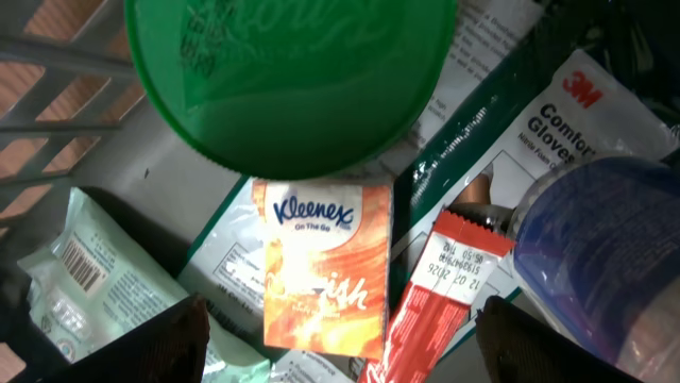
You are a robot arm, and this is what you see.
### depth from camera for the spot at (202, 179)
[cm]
It's 16.8 cm away.

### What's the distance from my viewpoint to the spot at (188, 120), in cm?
The spot at (188, 120) sits about 7.3 cm away.

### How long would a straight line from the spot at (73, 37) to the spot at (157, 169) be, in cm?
They're about 8.6 cm apart.

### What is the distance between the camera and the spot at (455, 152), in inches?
That's 5.7 in.

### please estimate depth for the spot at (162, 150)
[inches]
The depth is 6.5 in.

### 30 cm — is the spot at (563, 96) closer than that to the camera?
Yes

